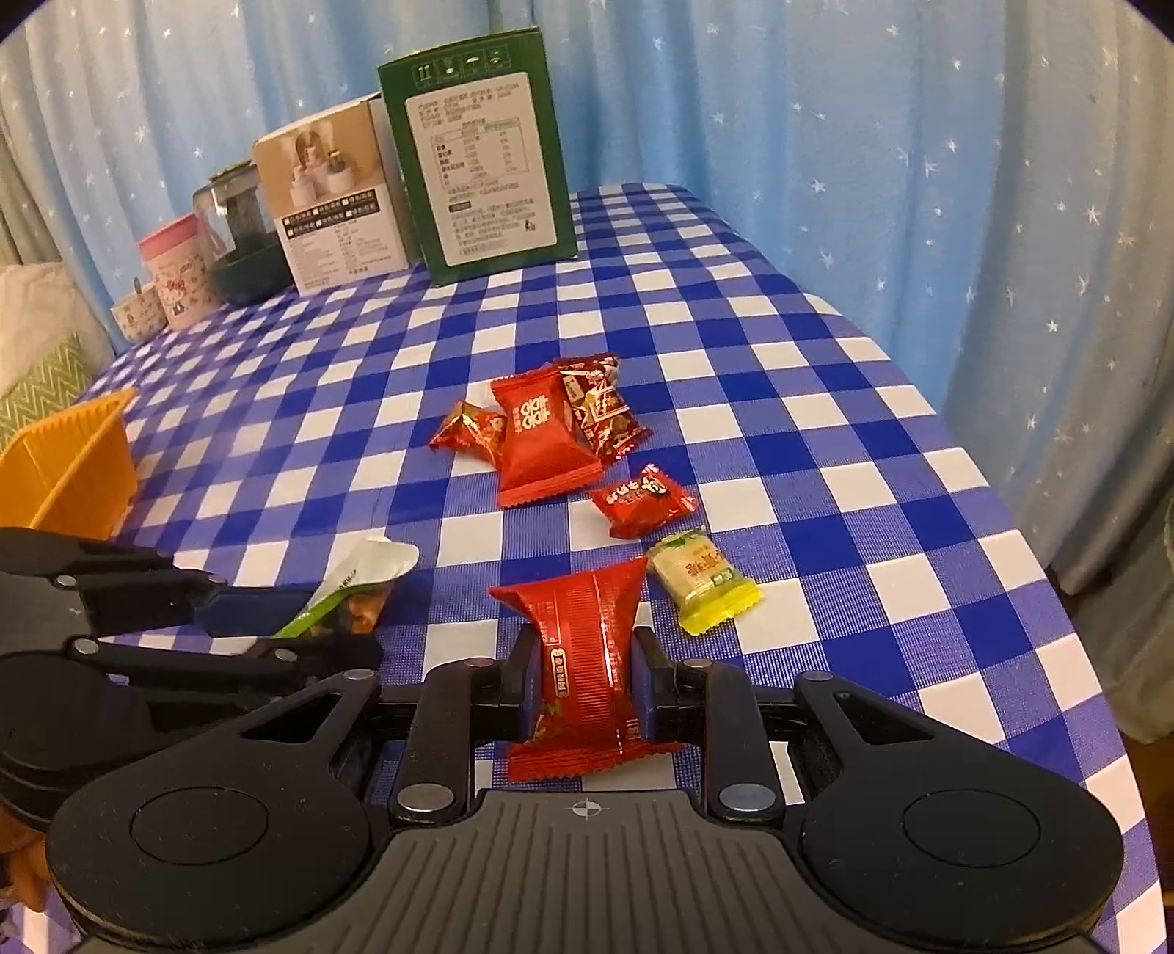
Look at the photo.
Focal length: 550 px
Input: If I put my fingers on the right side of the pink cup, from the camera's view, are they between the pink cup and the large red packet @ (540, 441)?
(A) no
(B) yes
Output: B
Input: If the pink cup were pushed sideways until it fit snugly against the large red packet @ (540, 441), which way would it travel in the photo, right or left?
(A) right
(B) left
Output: A
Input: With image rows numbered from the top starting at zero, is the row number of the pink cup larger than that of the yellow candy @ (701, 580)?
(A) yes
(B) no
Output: B
